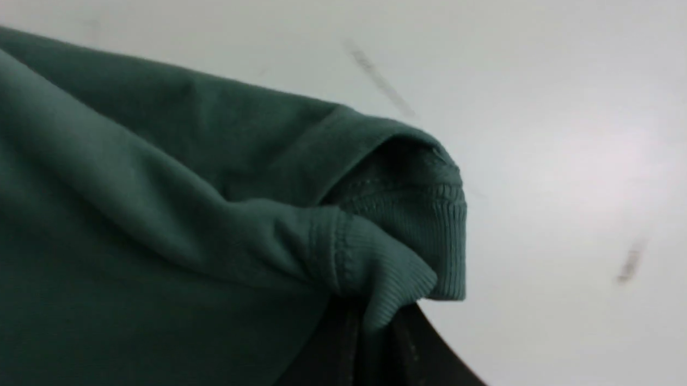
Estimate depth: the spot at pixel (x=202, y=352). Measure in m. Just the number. 0.153
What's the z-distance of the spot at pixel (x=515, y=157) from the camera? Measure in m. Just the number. 0.185
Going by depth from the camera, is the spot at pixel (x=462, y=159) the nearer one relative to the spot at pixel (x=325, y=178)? nope
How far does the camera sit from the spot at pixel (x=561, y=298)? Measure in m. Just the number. 0.193
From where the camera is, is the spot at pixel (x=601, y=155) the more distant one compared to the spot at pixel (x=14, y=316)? yep
